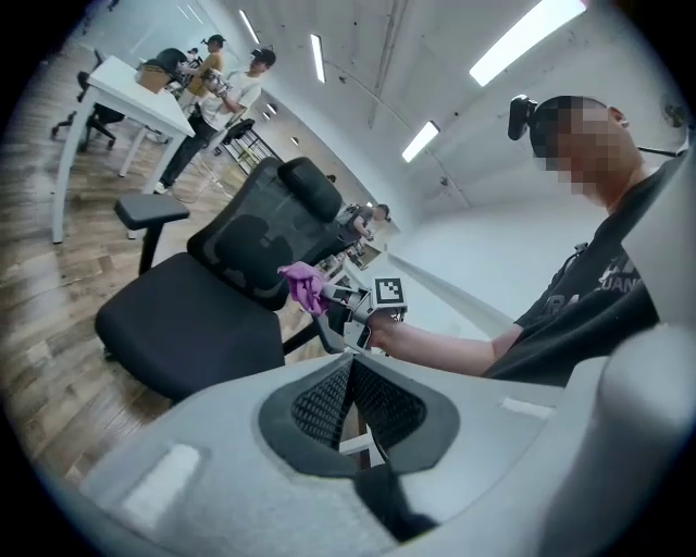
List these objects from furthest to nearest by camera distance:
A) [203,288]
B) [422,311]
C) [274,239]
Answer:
1. [422,311]
2. [274,239]
3. [203,288]

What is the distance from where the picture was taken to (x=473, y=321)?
120.8cm

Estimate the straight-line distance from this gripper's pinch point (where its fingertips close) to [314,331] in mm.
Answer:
462

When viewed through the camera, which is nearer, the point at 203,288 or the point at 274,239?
the point at 203,288

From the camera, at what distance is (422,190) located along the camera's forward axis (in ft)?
12.323

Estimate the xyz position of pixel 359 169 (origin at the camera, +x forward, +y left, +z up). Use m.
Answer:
(3.765, -0.216, 2.654)

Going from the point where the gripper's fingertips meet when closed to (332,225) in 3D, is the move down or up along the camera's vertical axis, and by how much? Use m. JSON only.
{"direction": "up", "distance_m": 0.303}

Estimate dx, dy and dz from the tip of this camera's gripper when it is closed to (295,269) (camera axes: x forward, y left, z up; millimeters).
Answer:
(259, 136, 64)

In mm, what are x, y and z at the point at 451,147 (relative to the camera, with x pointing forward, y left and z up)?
(2063, -1662, 2086)

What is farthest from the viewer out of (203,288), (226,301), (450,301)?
(450,301)

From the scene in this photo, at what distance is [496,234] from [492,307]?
1108mm

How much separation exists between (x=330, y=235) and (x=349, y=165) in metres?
3.842

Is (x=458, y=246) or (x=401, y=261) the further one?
(x=401, y=261)

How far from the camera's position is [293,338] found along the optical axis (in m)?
0.558

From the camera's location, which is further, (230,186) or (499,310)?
(230,186)

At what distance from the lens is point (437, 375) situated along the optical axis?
7.1cm

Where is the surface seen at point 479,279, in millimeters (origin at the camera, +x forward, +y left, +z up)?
(1326, -1207, -49)

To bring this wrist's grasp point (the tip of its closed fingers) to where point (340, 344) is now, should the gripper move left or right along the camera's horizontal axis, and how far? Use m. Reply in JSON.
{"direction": "left", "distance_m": 0.037}

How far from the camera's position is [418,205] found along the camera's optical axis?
405.1 cm

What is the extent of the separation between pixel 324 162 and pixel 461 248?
3.895 metres

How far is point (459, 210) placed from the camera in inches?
114.67

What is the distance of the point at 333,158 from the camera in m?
3.813

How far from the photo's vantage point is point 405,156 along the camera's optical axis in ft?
8.776

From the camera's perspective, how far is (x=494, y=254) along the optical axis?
4.527 ft

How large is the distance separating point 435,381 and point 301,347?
4.967ft

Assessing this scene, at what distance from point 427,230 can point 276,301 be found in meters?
3.594

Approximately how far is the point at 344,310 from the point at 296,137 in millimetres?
5101
